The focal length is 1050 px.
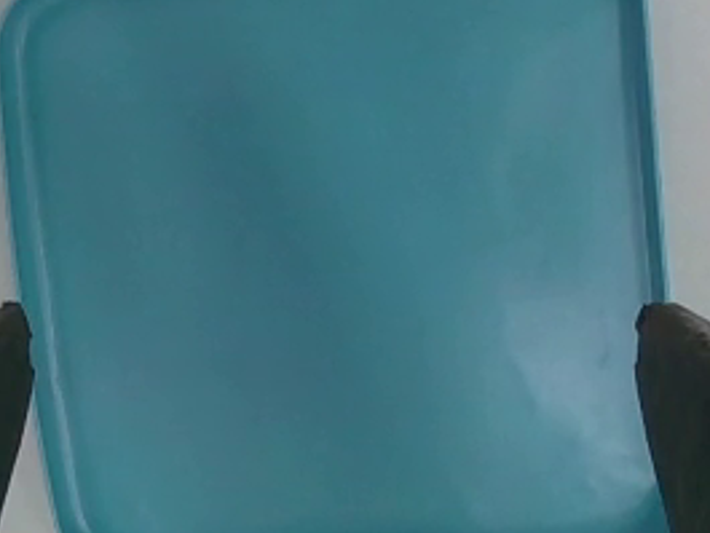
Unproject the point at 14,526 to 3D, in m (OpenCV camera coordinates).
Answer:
(-0.108, 0.082, 0.337)

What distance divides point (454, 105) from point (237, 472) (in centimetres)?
12.8

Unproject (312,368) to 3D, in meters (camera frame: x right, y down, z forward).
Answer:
(-0.013, 0.030, 0.312)

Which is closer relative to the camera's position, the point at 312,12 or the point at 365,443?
the point at 312,12

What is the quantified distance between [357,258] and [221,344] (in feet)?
0.161

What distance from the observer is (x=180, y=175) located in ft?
1.004

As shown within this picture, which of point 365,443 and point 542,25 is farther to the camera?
point 365,443

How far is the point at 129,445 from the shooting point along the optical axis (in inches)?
12.76

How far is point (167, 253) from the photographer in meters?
0.311

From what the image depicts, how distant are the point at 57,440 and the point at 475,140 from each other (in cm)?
15.7

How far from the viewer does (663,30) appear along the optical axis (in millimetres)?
282

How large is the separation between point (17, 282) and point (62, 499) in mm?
69

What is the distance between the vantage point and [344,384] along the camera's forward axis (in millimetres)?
311

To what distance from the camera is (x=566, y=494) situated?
1.012 feet

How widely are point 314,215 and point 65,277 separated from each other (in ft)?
0.259

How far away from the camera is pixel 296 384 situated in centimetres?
31.3

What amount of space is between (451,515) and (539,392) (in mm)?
46

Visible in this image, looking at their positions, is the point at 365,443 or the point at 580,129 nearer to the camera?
the point at 580,129

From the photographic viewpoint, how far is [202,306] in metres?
0.313

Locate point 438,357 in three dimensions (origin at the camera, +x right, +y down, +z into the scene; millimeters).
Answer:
(24, 26, 306)

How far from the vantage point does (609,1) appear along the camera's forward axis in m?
0.281
